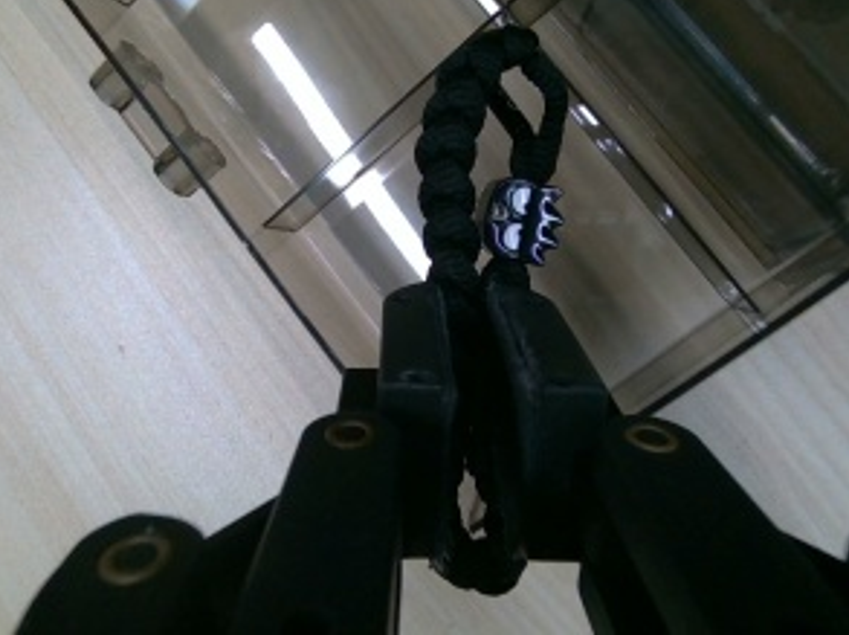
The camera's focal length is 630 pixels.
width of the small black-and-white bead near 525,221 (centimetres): 1.1
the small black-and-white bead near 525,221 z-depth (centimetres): 9.7
